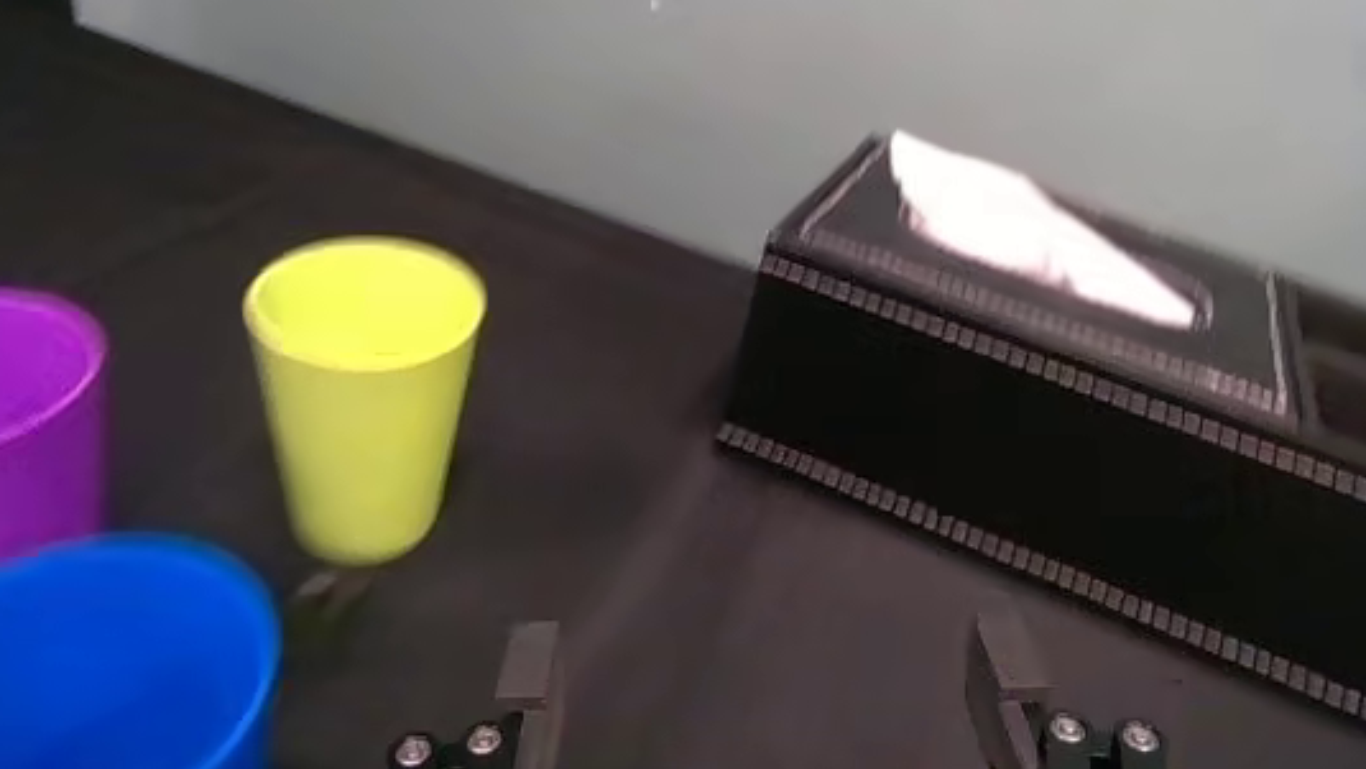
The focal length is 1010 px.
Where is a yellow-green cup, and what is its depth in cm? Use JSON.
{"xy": [368, 389], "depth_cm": 26.4}
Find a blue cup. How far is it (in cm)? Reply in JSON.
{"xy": [67, 719], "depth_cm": 20.5}
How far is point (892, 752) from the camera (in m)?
0.288
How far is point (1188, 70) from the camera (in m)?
0.626
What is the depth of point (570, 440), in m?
0.378
